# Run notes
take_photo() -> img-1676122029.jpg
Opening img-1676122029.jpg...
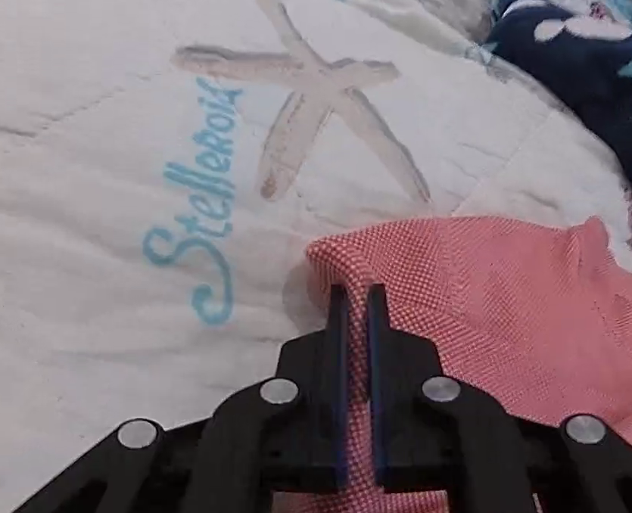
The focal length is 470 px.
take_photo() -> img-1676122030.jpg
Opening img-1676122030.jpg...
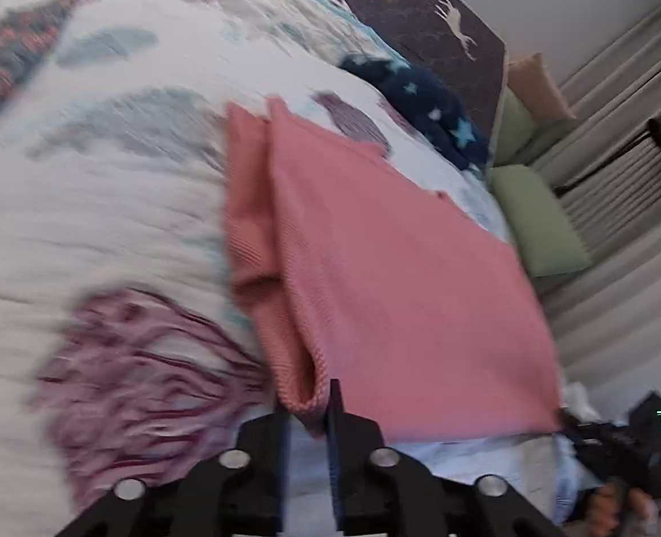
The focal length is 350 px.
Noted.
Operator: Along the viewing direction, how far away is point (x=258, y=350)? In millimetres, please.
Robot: About 158 mm
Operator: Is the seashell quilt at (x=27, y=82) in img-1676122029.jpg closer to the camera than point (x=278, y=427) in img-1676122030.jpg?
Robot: No
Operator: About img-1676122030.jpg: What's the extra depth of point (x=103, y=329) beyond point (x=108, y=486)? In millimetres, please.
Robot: About 34 mm
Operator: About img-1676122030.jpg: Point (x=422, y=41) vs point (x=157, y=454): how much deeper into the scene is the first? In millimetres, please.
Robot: About 901 mm
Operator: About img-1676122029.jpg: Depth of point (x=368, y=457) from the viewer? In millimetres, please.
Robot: About 109 mm
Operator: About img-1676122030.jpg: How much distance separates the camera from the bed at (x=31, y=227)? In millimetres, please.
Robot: About 128 mm
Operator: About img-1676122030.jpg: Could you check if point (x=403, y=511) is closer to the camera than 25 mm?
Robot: No
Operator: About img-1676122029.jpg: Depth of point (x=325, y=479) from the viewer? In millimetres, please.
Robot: About 70 mm
